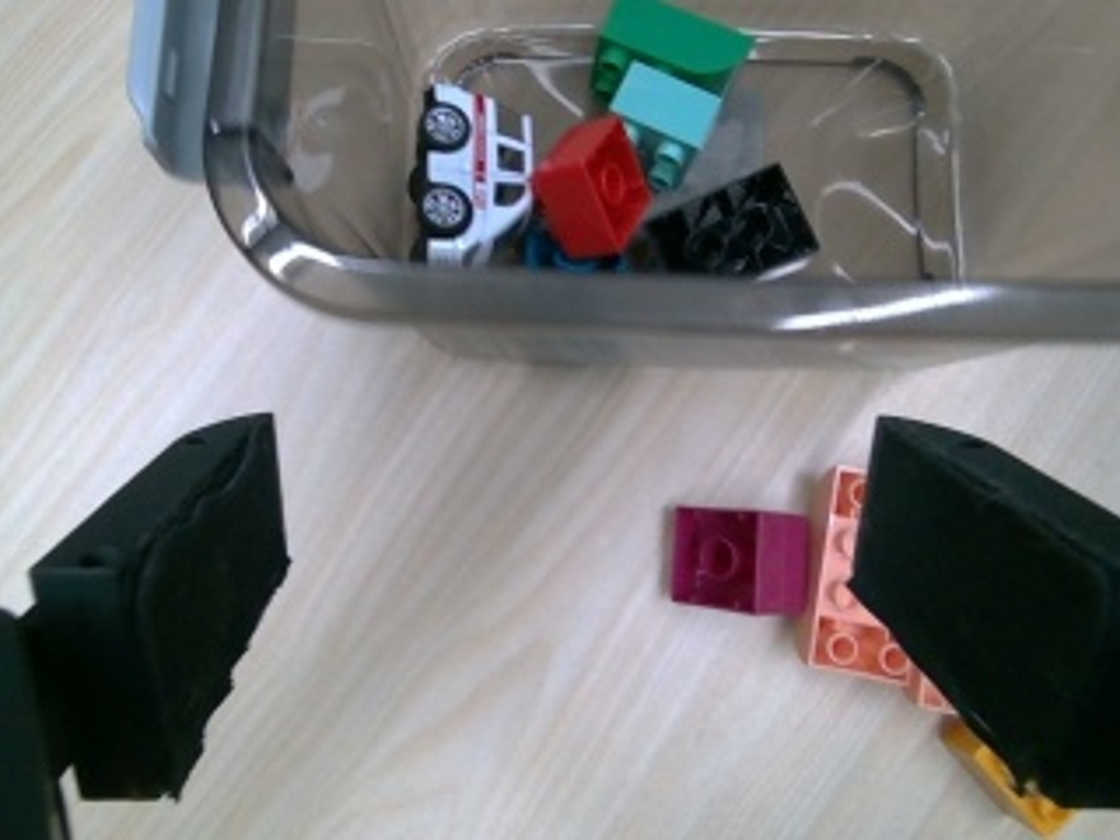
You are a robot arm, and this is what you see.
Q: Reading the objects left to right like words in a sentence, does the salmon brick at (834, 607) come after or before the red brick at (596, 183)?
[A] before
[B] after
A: B
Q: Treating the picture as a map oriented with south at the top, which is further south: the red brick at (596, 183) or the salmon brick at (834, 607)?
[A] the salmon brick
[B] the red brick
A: B
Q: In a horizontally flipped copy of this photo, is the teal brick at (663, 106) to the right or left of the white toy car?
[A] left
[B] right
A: A
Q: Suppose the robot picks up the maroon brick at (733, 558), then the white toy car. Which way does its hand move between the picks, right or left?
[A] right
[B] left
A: B
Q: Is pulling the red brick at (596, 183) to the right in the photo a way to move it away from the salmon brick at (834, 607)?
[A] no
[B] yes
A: A
